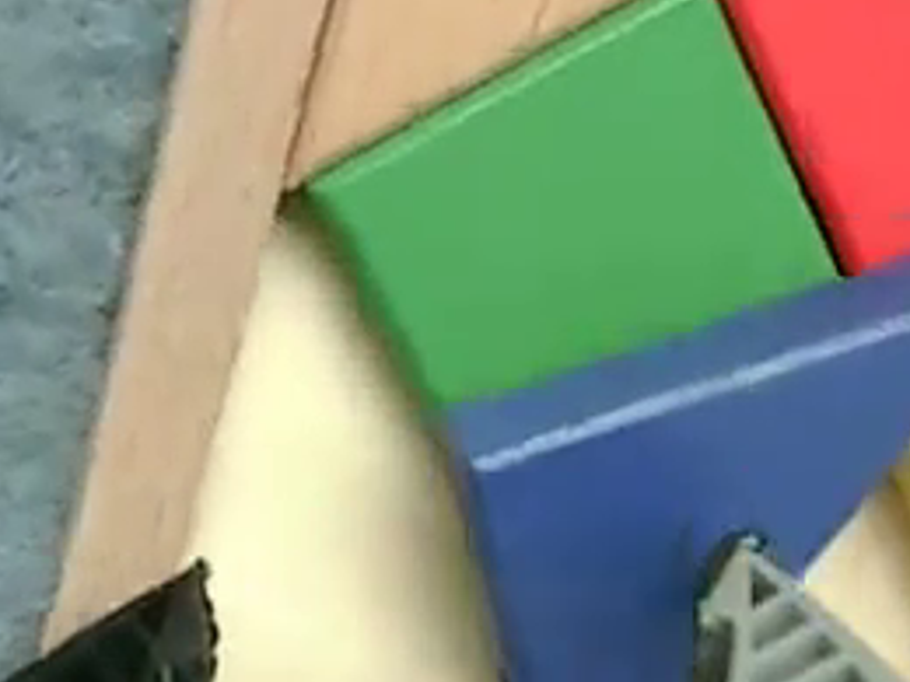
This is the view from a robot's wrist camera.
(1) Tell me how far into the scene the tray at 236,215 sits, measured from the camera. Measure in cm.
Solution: 12.9 cm
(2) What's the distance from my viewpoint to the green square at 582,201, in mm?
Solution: 127 mm
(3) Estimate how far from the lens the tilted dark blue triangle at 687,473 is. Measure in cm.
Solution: 12.8 cm
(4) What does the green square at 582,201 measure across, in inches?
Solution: 1.0 in
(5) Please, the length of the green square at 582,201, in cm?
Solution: 3.6 cm
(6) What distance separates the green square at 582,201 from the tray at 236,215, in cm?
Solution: 2.8 cm
